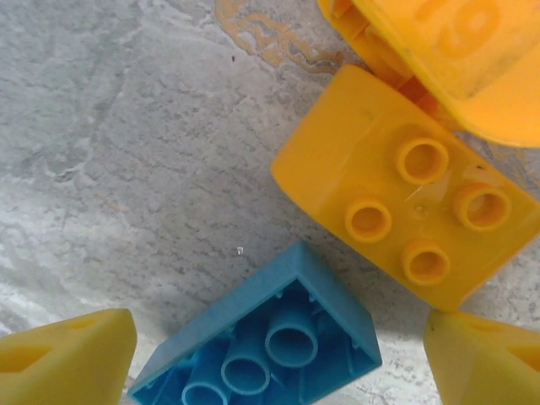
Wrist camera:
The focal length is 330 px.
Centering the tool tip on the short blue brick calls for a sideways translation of 0.3 cm to the right.
